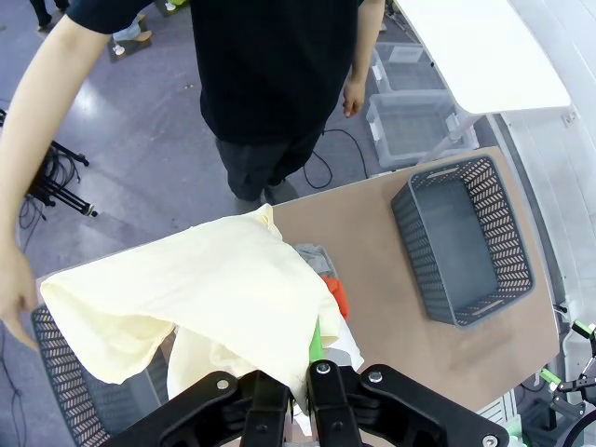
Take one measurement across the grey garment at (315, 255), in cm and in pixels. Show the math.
Physical size ≈ 9.3 cm
Endpoints: (304, 244), (337, 277)
Apparent size = sqrt((337 - 304)^2 + (277 - 244)^2) = 47 px
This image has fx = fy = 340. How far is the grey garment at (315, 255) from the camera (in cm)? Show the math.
Distance from the camera = focal length * physical size / apparent size = 340 * 9.3 / 47 = 67.3 cm
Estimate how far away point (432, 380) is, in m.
0.624
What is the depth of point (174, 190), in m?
1.554
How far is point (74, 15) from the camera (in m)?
0.272
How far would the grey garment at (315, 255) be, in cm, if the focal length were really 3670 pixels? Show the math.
Distance from the camera = focal length * physical size / apparent size = 3670 * 9.3 / 47 = 726.2 cm
